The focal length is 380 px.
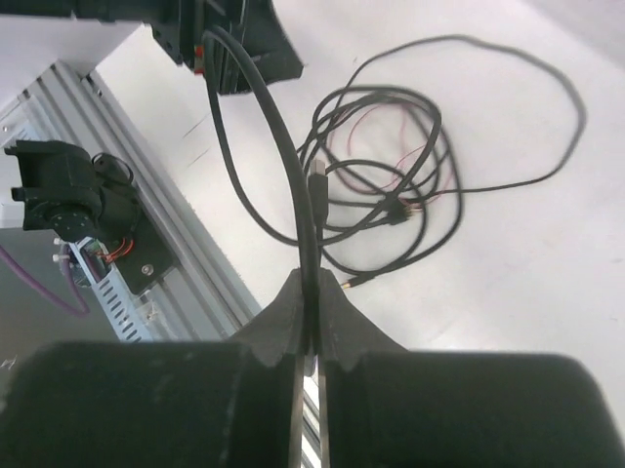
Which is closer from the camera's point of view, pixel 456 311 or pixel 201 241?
pixel 456 311

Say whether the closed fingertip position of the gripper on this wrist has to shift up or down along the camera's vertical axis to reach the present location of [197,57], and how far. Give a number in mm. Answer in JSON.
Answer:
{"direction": "up", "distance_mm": 140}

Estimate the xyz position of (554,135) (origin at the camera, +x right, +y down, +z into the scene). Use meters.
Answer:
(0.251, -0.103, 0.406)

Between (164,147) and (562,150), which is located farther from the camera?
(164,147)

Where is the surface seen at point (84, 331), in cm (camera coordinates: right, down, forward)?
(-29.5, 12.7, 47.3)

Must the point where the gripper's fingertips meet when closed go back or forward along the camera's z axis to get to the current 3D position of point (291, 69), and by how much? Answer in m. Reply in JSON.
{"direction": "forward", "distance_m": 0.161}

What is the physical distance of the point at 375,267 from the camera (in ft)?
1.349

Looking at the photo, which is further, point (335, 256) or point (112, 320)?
point (112, 320)

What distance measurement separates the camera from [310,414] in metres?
0.390

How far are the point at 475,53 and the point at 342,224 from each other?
25.3cm

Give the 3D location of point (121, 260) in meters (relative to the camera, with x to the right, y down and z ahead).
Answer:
(-0.244, 0.036, 0.468)

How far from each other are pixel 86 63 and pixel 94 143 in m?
0.175

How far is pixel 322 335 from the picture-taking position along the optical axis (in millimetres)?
85

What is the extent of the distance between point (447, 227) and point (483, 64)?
0.197 m

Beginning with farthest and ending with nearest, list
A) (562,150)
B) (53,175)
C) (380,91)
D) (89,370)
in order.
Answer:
(380,91) → (562,150) → (53,175) → (89,370)

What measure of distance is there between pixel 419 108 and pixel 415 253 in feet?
0.560

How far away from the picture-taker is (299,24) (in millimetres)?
502

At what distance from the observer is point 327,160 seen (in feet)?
1.478

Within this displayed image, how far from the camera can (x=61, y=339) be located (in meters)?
0.477

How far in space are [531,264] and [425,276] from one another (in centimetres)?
10.4

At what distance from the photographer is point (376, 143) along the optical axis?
444 mm

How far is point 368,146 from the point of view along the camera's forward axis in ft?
1.460

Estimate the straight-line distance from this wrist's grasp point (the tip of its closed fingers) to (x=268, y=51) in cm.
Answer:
20.7

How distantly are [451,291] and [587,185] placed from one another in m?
0.174

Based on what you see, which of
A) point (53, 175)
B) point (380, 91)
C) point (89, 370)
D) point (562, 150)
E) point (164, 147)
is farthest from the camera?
point (164, 147)

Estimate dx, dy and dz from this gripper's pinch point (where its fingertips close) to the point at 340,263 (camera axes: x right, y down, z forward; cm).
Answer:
(2.6, 1.7, 27.0)

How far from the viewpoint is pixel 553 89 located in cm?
41.7
